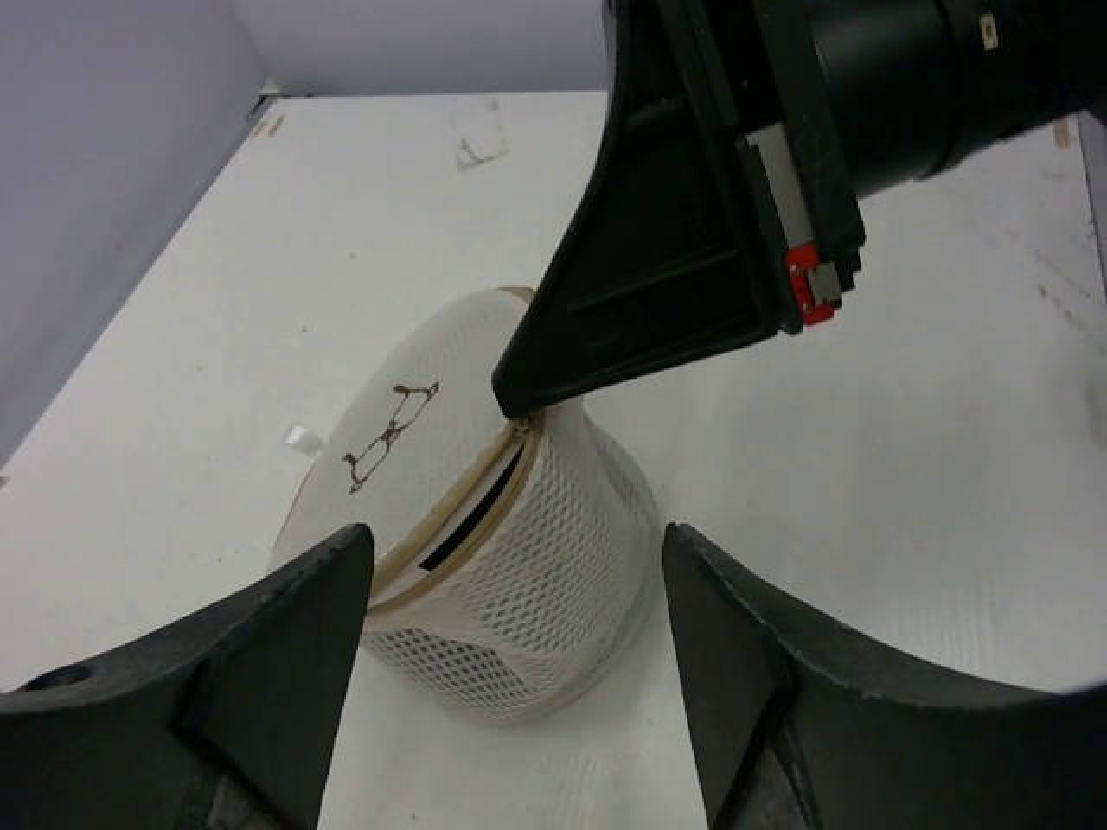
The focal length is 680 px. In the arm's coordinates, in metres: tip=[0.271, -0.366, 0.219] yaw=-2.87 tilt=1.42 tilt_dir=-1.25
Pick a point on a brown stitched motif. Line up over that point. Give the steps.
Brown stitched motif: pixel (391, 440)
Spot straight below the gripper: (649, 701)
Offset right in the picture ≈ -0.079 m
Offset up in the picture ≈ 0.077 m
Picture right, in the arm's axes = (cos(yaw), sin(yaw)) = (cos(-2.87), sin(-2.87)) = (-0.963, -0.268)
Picture up, in the arm's axes = (-sin(yaw), cos(yaw)) = (0.268, -0.963)
Move = offset right · picture right + offset up · picture up = -0.079 · (-0.963, -0.268) + 0.077 · (0.268, -0.963) = (0.097, -0.053) m
Target = tip + move = (0.271, -0.366) + (0.097, -0.053) = (0.368, -0.419) m
Length of the move = √(0.097² + (-0.053)²) = 0.111 m
Lined up before moving (within 0.02 m)? 0.111 ≥ 0.02, so no
